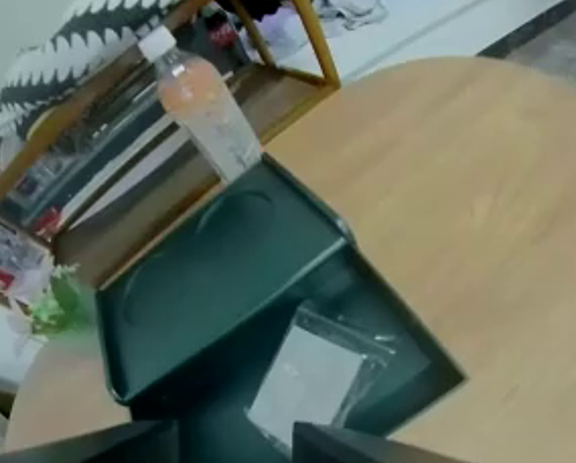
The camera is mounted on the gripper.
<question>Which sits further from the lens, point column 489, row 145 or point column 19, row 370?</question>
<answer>point column 19, row 370</answer>
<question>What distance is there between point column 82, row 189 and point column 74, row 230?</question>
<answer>roughly 36.4 cm</answer>
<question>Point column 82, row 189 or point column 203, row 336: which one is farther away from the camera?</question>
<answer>point column 82, row 189</answer>
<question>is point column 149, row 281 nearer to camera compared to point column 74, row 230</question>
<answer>yes</answer>
